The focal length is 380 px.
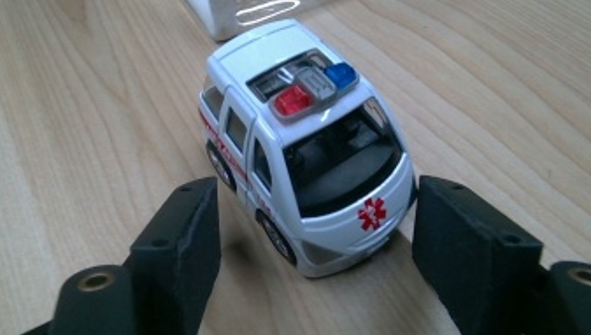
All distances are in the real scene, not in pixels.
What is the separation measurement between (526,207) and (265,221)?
0.270 ft

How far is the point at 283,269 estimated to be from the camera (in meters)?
0.10

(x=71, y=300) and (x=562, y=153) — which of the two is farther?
(x=562, y=153)

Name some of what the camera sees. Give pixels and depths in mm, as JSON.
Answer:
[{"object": "small white toy ambulance", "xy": [309, 142], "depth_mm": 80}]

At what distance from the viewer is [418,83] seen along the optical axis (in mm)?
144

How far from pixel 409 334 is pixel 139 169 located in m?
0.09

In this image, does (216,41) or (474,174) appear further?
(216,41)

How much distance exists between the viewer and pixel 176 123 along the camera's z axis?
13.2cm

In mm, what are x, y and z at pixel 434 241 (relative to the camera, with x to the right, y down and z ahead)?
(30, 16, 82)

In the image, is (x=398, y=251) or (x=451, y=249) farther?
(x=398, y=251)

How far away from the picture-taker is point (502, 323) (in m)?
0.07

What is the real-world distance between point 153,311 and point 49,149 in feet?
0.29

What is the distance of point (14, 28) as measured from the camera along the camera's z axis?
6.17 inches

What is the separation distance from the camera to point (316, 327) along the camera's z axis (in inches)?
3.85

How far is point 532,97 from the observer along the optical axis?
0.464ft

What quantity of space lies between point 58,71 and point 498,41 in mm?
174

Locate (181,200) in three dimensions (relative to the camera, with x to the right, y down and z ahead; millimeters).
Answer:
(-24, 7, 80)

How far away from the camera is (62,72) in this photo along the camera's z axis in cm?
14.4
